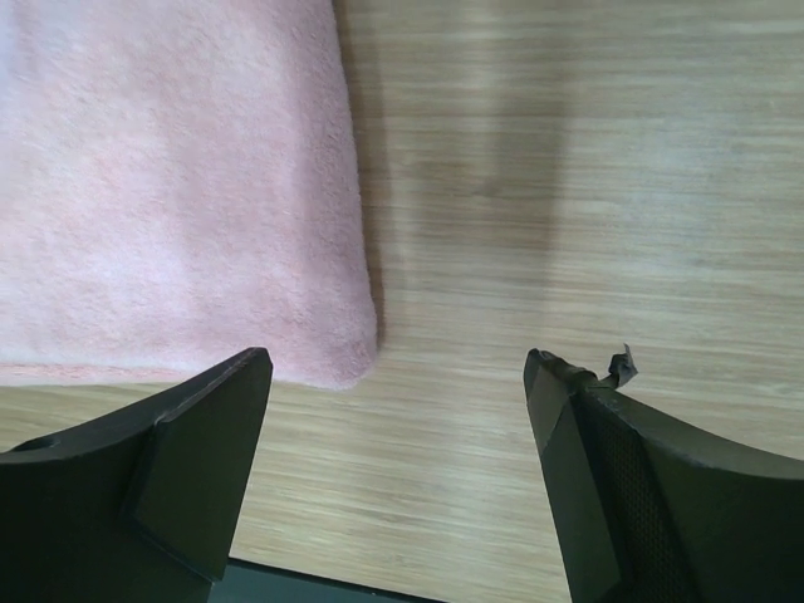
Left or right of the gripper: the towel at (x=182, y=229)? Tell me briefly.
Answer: Left, that's it.
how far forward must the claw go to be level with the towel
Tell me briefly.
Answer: 5.9 cm forward.
